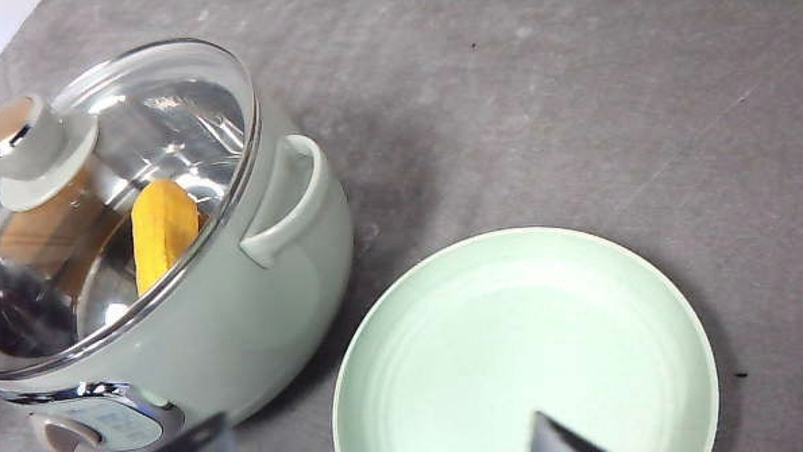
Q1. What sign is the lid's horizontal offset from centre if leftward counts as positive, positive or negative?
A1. positive

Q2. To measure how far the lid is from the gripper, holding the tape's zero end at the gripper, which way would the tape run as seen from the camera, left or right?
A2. left

